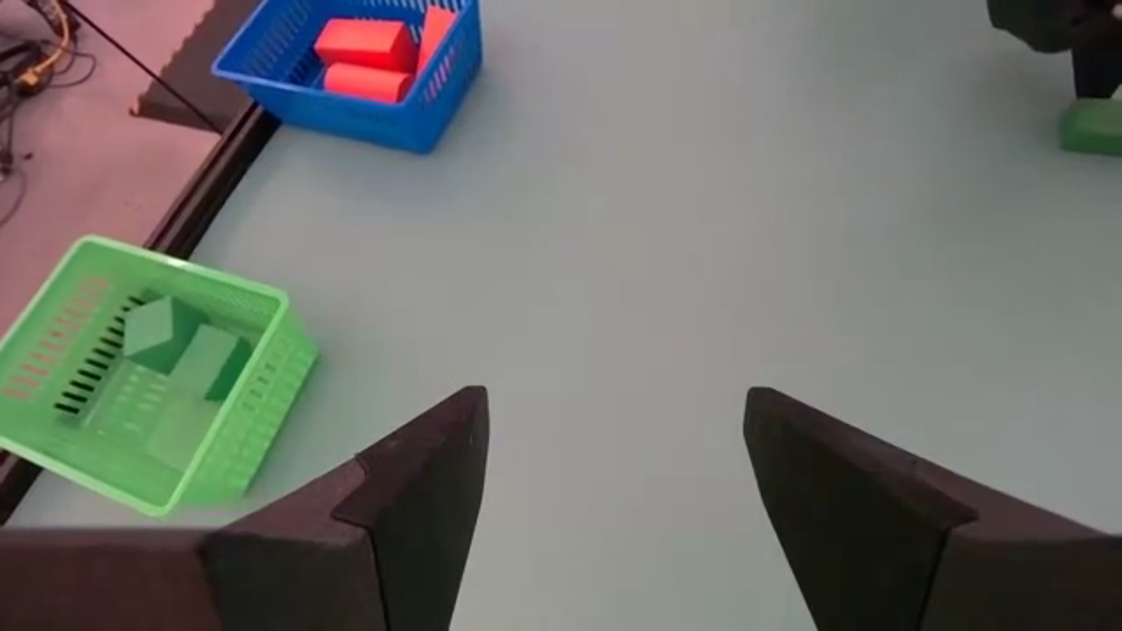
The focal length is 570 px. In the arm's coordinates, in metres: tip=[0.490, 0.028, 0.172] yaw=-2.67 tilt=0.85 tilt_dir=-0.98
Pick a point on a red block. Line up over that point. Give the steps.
Red block: pixel (363, 42)
Where the gripper would land: (642, 539)
Gap right in the image ~ -0.167 m
Gap up in the image ~ 0.314 m
Image right, in the arm's axes = (cos(yaw), sin(yaw)) = (cos(-2.67), sin(-2.67)) = (-0.891, -0.454)
Image up, in the arm's axes = (-sin(yaw), cos(yaw)) = (0.454, -0.891)
Move = gap right * image right + gap up * image up = -0.167 * (-0.891, -0.454) + 0.314 * (0.454, -0.891) = (0.291, -0.204) m
New position = tip + move = (0.490, 0.028) + (0.291, -0.204) = (0.781, -0.176) m
Distance to move = sqrt(0.291**2 + (-0.204)**2) = 0.355 m
Lined up before the move (within 0.02 m)? 0.355 >= 0.02, so no
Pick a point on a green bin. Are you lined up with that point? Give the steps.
Green bin: pixel (162, 447)
Where the gripper would land: (642, 539)
Gap right in the image ~ -0.271 m
Gap up in the image ~ 0.054 m
Image right, in the arm's axes = (cos(yaw), sin(yaw)) = (cos(-2.67), sin(-2.67)) = (-0.891, -0.454)
Image up, in the arm's axes = (-sin(yaw), cos(yaw)) = (0.454, -0.891)
Move = gap right * image right + gap up * image up = -0.271 * (-0.891, -0.454) + 0.054 * (0.454, -0.891) = (0.266, 0.075) m
New position = tip + move = (0.490, 0.028) + (0.266, 0.075) = (0.756, 0.103) m
Distance to move = sqrt(0.266**2 + 0.075**2) = 0.276 m
Lined up (within 0.02 m)? 0.276 >= 0.02, so no
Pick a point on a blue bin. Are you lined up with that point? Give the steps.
Blue bin: pixel (270, 62)
Where the gripper would land: (642, 539)
Gap right in the image ~ -0.236 m
Gap up in the image ~ 0.311 m
Image right, in the arm's axes = (cos(yaw), sin(yaw)) = (cos(-2.67), sin(-2.67)) = (-0.891, -0.454)
Image up, in the arm's axes = (-sin(yaw), cos(yaw)) = (0.454, -0.891)
Move = gap right * image right + gap up * image up = -0.236 * (-0.891, -0.454) + 0.311 * (0.454, -0.891) = (0.351, -0.170) m
New position = tip + move = (0.490, 0.028) + (0.351, -0.170) = (0.841, -0.142) m
Distance to move = sqrt(0.351**2 + (-0.170)**2) = 0.390 m
Lined up (within 0.02 m)? 0.390 >= 0.02, so no
